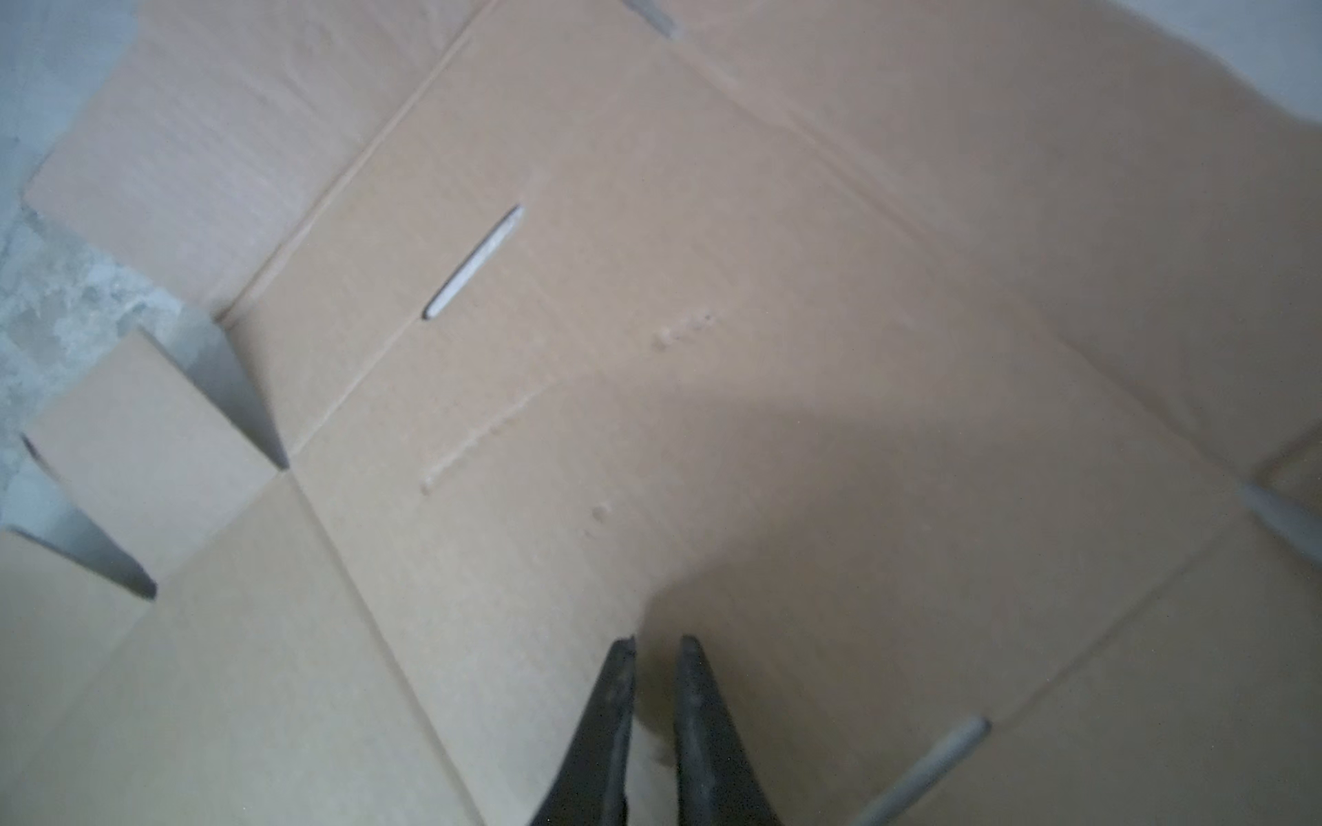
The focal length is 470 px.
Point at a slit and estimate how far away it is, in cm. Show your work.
Position in the image: (475, 262)
Edges: (423, 320), (522, 206)
Size in pixels = √((522 − 423)² + (320 − 206)²) = 151 px
Physical size ≈ 4.0 cm
Depth = focal length × physical size ÷ size in pixels = 470 × 4.0 ÷ 151 = 12.5 cm
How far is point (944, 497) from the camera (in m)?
0.089
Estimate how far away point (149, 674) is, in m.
0.134
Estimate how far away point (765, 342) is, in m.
0.103
